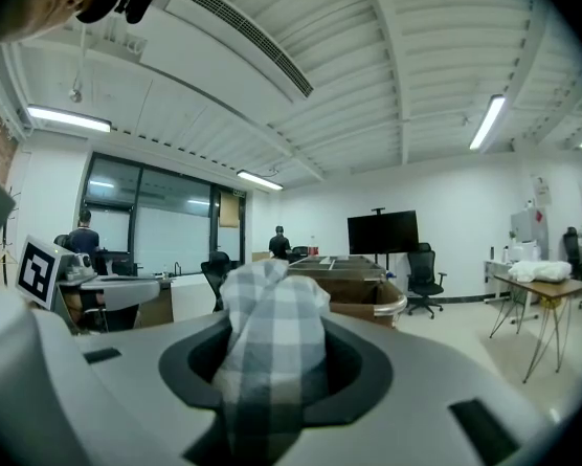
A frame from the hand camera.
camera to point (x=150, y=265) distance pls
roughly 2.21 m
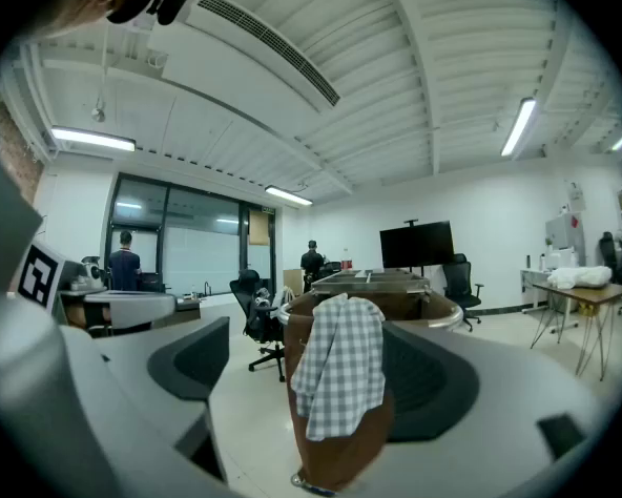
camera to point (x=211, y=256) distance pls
roughly 2.83 m
